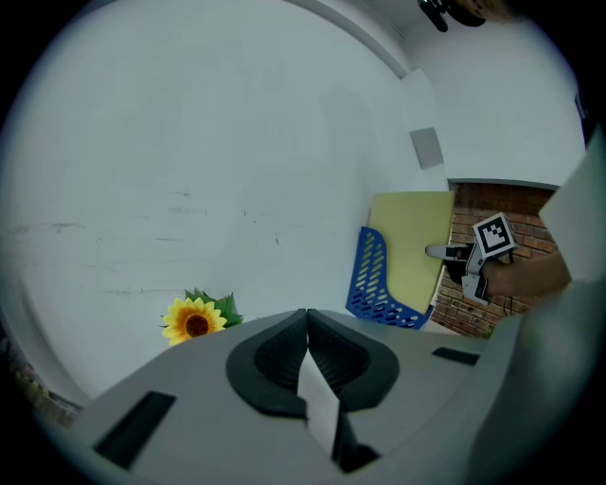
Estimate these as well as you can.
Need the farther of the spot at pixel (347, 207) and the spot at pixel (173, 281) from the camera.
The spot at pixel (347, 207)
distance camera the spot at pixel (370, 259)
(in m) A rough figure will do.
Around 0.41 metres
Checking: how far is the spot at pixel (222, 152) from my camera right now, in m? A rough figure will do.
Around 0.24 metres
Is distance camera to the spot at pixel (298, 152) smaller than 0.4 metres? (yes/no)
Yes
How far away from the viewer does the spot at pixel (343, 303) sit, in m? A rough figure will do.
Around 0.48 metres
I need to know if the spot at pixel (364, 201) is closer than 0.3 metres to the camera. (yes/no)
No
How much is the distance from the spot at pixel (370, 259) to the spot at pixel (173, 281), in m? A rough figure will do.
Around 0.51 metres
